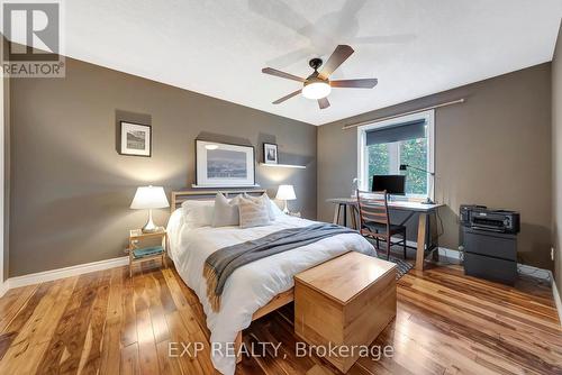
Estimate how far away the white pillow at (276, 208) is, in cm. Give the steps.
Edge pixels: (269, 199), (281, 217)
True span ~ 30.5 cm
Span in pixels = sqrt((281 - 269)**2 + (217 - 199)**2) = 22 px
Focal length ~ 210 px
Depth = focal length * true span / span in pixels = 210 * 30.5 / 22 = 291.1 cm
